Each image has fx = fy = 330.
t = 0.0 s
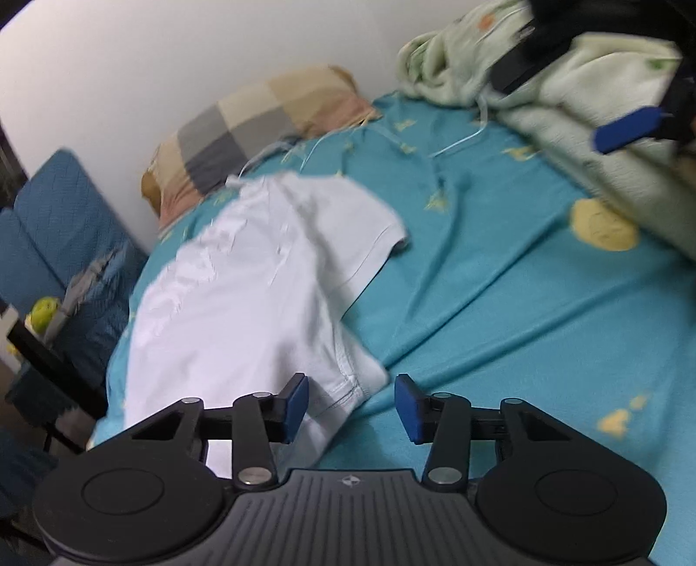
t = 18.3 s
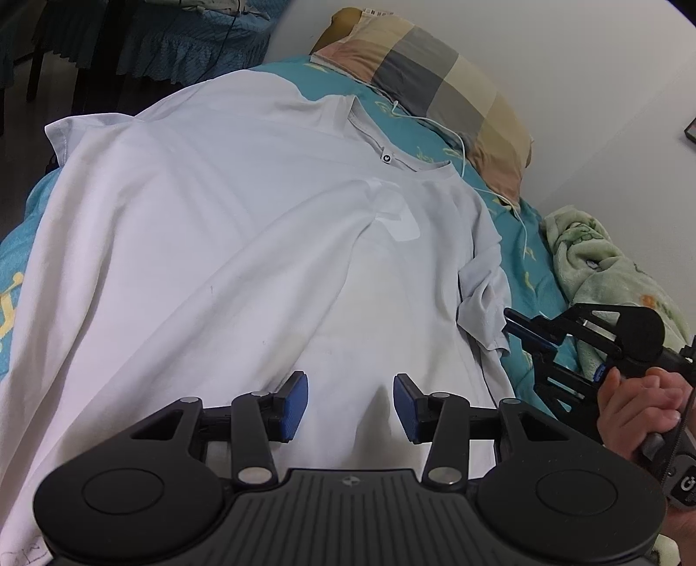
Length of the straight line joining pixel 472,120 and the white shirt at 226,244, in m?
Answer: 0.878
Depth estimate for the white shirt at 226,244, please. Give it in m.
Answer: 0.177
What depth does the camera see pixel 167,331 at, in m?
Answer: 0.123
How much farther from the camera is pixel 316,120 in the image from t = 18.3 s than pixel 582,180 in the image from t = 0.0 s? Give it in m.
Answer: 0.100
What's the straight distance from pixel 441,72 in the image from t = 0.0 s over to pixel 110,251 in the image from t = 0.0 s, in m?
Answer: 1.221
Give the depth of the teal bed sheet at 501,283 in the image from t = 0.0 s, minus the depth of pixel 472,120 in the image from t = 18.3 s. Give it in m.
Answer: -0.558
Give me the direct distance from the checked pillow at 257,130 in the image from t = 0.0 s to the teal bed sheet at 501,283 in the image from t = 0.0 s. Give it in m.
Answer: 0.866
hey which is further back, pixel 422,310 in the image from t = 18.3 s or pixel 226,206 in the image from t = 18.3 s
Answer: pixel 422,310 in the image from t = 18.3 s
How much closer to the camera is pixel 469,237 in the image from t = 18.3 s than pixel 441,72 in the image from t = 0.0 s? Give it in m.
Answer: 0.230
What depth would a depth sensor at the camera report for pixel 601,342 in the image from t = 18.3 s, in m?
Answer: 0.198
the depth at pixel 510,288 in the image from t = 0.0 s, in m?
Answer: 0.211
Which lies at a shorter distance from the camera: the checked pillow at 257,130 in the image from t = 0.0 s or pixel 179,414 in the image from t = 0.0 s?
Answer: pixel 179,414 in the image from t = 0.0 s
